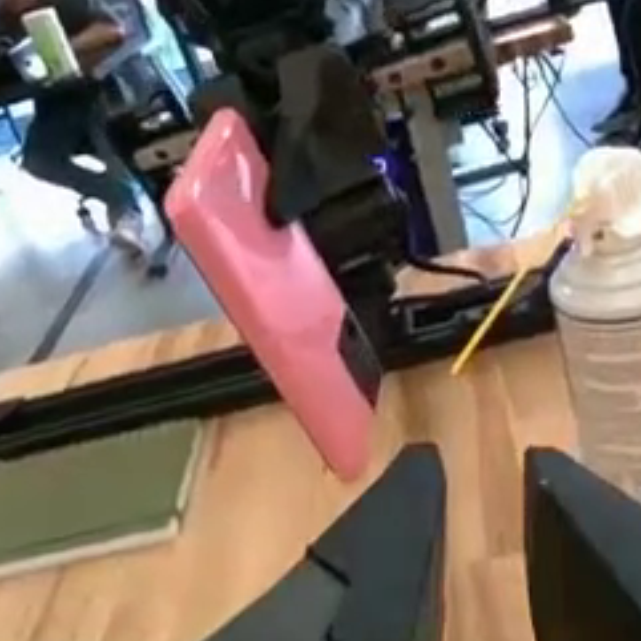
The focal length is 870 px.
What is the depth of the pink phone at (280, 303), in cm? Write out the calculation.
Actual span ≈ 14.1 cm
Edge pixels: (193, 149), (369, 459)
Apparent span = sqrt((369 - 193)^2 + (459 - 149)^2) = 356 px
Distance = focal length * actual span / apparent span = 870 * 14.1 / 356 = 34.5 cm
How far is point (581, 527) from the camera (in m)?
0.081
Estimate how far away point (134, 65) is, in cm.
355.6
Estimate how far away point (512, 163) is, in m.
3.149
